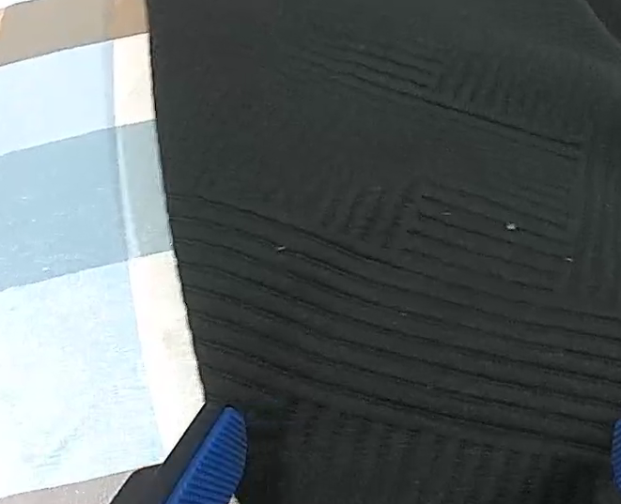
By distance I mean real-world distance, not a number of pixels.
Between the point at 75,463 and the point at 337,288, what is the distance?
3.28 inches

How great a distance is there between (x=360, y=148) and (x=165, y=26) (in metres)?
0.110

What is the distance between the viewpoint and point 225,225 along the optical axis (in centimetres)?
16.2

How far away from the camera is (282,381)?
0.136 meters

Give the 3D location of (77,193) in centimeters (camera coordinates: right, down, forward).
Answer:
(-8.1, -2.0, 19.2)

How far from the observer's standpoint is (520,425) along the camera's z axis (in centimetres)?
12.7

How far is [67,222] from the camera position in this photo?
18.3cm

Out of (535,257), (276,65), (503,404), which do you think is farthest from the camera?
(276,65)

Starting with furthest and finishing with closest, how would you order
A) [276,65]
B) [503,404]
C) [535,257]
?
[276,65]
[535,257]
[503,404]

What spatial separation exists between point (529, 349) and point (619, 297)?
0.036 m

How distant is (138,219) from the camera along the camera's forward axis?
0.186 metres

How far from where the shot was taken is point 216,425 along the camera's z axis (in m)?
0.108

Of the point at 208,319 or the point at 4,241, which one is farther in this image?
the point at 4,241

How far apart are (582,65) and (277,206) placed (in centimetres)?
14.2

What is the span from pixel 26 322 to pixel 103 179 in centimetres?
5.8

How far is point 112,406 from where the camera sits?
0.481 ft

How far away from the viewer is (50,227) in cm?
18.2

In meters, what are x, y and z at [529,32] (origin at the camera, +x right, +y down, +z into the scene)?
(0.094, -0.100, 0.236)

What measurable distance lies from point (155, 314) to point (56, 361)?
0.106 ft

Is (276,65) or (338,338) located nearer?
(338,338)

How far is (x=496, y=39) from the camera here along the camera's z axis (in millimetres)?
227

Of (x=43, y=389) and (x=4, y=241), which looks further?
(x=4, y=241)

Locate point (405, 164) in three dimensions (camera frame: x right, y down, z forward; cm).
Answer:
(2.9, -2.8, 18.2)
